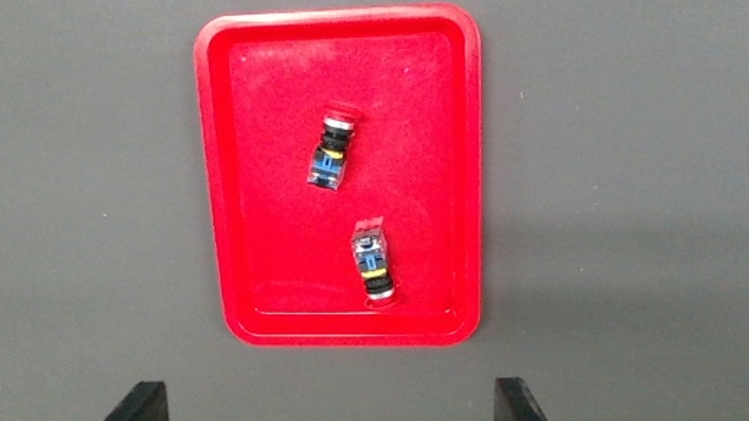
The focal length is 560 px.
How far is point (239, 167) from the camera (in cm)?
57.3
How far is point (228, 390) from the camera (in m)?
0.641
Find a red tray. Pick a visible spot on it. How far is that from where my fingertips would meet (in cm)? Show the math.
Where the fingertips would meet: at (333, 416), depth ≈ 16.4 cm
Red tray: at (401, 65), depth ≈ 53.4 cm
Ahead = object depth − fingertip depth = 53.4 − 16.4 = 37.0 cm
Right of the fingertips ≈ 4.1 cm
Down from the fingertips ≈ -19.6 cm
Straight-line distance = √(ahead² + right² + down²) = √(37.0² + 4.1² + (-19.6)²) = 42.1 cm
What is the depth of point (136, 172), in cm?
58.6
